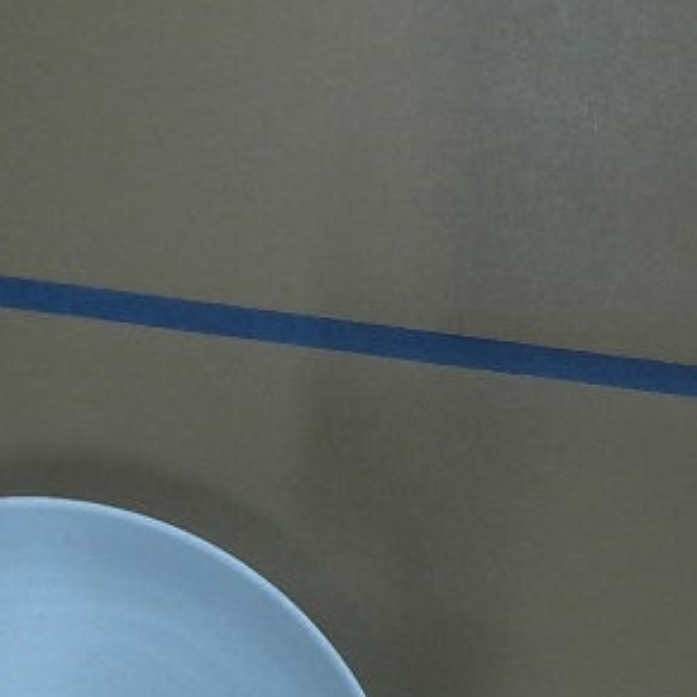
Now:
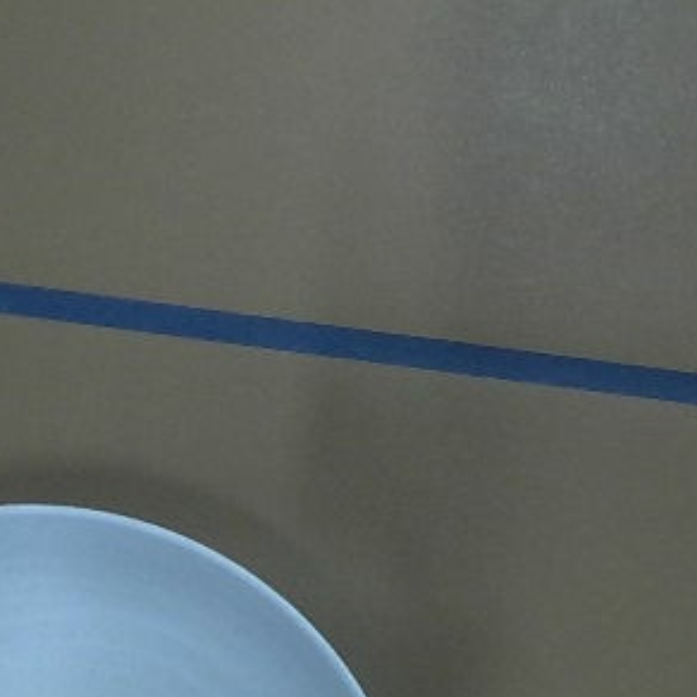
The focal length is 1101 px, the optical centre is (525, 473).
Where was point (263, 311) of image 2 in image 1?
[260, 304]
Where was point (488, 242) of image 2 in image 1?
[485, 235]
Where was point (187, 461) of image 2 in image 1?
[184, 455]
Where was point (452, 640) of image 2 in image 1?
[449, 634]
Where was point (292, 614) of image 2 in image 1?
[289, 607]
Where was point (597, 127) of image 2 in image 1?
[595, 120]
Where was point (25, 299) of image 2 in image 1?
[21, 292]
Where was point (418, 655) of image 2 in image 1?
[416, 648]
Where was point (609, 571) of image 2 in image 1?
[607, 564]
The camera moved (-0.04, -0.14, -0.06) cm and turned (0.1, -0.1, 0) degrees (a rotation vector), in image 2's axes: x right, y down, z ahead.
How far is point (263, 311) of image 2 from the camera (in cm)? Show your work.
Match in image 1: (260, 304)
Lens distortion: small
Corrected for the turn = (260, 304) rotated by (-0.1, 0.1, 0) degrees = (262, 306)
Disparity in y = 306 − 311 = -5 px, too small to triangulate
Depth by eye ≈ 34.9 cm
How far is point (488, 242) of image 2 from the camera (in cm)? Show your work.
Match in image 1: (485, 235)
Lens distortion: small
Corrected for the turn = (485, 235) rotated by (-0.1, 0.1, 0) degrees = (487, 237)
Disparity in y = 237 − 242 = -5 px, too small to triangulate
Depth by eye ≈ 35.4 cm
